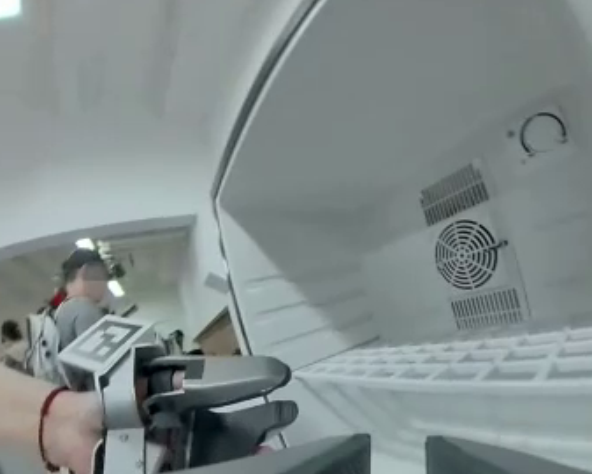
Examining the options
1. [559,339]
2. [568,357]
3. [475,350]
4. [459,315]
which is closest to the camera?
[568,357]

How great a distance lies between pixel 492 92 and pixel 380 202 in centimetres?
22.0

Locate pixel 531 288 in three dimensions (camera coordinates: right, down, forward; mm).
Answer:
(235, 41, 195)

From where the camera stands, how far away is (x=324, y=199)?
0.394 meters

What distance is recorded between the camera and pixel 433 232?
1.018ft

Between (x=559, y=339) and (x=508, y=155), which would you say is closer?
(x=559, y=339)

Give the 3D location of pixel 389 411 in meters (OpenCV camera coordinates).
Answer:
(0.132, 0.273, 0.337)

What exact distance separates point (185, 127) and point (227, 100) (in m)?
0.823

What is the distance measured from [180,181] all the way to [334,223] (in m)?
2.423

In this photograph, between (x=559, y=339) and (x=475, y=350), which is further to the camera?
(x=475, y=350)

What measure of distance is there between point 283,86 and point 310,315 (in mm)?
264

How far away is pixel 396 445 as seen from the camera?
0.295 m

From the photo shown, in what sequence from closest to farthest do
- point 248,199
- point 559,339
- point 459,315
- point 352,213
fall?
point 559,339 → point 459,315 → point 248,199 → point 352,213

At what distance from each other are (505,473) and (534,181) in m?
0.270

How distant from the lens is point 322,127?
25.5 centimetres

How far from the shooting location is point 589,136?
14.7 cm

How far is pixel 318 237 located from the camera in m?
0.406

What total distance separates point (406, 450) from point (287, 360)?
220mm

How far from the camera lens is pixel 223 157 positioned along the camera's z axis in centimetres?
31.9

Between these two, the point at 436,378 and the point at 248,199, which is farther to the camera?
the point at 248,199

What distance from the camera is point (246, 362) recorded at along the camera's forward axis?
0.165 meters

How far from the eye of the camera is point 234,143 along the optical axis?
0.284 meters

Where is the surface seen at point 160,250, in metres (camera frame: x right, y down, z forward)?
(-2.810, 0.176, 5.727)
